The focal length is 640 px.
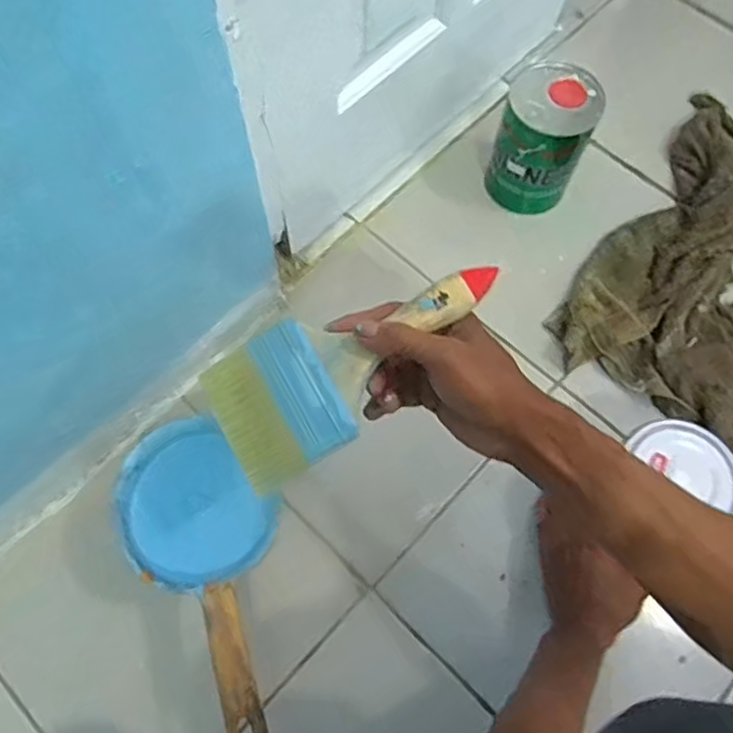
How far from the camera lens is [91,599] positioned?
61.8 cm

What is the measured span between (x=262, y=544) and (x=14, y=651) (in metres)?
0.28

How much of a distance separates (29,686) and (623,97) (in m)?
1.16

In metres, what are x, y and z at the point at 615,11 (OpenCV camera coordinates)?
(0.383, -0.549, 1.010)

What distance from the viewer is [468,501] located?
652 millimetres

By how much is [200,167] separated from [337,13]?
176 millimetres

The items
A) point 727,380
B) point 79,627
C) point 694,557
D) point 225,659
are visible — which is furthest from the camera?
point 727,380

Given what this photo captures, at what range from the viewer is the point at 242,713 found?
471mm

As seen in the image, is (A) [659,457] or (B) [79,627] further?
(B) [79,627]

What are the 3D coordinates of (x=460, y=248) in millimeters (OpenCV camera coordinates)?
(128, -163, 898)

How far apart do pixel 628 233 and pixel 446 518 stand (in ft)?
1.30

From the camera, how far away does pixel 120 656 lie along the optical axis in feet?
1.97

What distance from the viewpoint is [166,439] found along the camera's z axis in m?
0.56

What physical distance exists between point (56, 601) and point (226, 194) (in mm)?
421

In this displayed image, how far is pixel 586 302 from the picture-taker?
0.72 m

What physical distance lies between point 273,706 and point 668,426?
0.44 metres

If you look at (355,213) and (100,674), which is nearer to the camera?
(100,674)

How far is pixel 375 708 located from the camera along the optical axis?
61.5cm

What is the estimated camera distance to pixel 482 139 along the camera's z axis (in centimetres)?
81.6

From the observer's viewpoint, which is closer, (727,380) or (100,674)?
(100,674)

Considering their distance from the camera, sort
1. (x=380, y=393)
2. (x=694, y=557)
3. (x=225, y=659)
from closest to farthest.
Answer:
(x=694, y=557), (x=380, y=393), (x=225, y=659)

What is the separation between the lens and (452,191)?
86.7cm

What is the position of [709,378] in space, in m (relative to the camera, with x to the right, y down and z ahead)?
(0.356, 0.013, 0.684)
